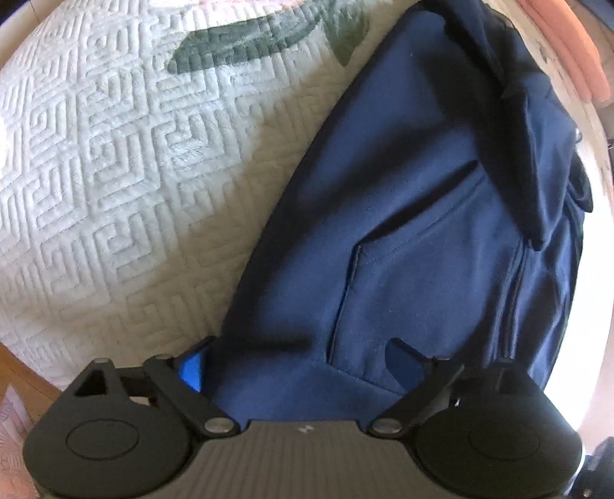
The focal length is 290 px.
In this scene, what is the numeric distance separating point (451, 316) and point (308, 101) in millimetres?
192

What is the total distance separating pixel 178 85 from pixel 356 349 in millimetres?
193

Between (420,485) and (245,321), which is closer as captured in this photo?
(420,485)

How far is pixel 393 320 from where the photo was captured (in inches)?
7.13

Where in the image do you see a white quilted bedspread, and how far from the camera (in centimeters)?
[114,161], 11.8 centimeters

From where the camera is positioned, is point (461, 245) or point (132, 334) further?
point (461, 245)

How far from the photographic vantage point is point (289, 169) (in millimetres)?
156

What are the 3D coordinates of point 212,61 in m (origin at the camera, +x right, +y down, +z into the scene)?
(-0.058, -0.129, 0.132)

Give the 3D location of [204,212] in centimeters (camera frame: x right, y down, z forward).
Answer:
(-5.4, -3.1, 14.0)

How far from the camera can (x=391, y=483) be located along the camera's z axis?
1.73 inches

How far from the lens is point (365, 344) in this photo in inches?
6.80

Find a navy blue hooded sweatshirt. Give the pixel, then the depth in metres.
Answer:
(403, 200), 0.170 metres

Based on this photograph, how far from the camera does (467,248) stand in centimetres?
20.9

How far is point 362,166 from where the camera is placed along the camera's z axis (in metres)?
0.158

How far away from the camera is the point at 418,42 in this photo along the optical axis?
175 millimetres

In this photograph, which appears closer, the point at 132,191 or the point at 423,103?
the point at 132,191

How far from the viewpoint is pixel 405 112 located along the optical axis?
171 millimetres

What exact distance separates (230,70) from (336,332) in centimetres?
17.1

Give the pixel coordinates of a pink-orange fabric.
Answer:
(564, 50)

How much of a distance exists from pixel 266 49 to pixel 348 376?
0.718 ft
